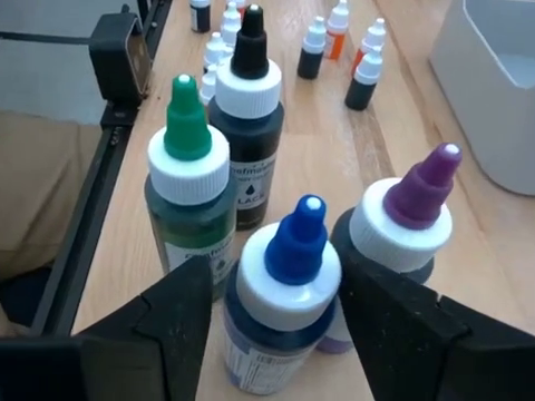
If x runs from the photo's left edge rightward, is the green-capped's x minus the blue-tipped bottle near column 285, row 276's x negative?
yes
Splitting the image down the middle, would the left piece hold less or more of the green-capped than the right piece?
more
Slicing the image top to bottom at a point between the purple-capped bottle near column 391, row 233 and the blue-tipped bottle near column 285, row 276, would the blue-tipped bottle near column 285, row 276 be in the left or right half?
left
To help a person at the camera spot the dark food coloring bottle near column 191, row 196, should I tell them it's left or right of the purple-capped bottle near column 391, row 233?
left
